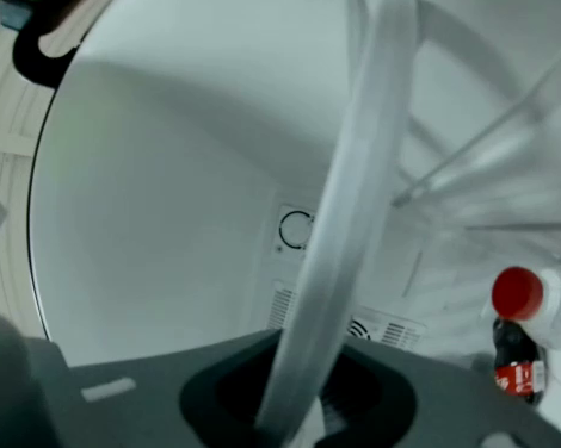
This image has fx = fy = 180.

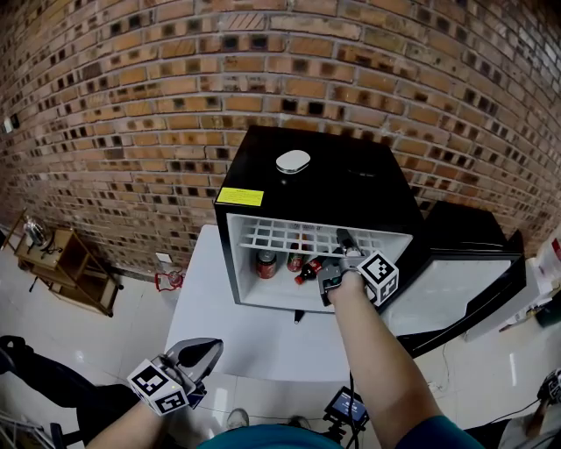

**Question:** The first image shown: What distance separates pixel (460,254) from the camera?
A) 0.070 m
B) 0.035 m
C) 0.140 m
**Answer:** C) 0.140 m

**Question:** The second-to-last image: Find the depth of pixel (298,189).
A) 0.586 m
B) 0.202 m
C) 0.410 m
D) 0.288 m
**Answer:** B) 0.202 m

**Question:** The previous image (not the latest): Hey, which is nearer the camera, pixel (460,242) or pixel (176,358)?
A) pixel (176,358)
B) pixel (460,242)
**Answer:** A) pixel (176,358)

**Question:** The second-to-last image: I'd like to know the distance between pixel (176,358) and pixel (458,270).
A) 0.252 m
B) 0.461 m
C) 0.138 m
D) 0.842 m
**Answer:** A) 0.252 m

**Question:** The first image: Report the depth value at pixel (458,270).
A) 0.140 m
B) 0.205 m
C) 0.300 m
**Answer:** A) 0.140 m

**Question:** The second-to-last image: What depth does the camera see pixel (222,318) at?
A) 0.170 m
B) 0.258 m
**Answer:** A) 0.170 m

